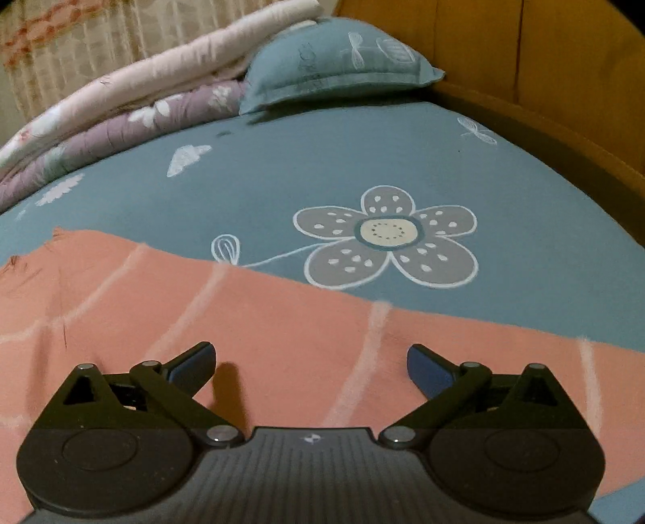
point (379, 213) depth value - 256 mm
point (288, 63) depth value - 485 mm
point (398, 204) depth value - 262 mm
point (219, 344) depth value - 157 mm
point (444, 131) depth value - 411 mm
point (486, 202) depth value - 254 mm
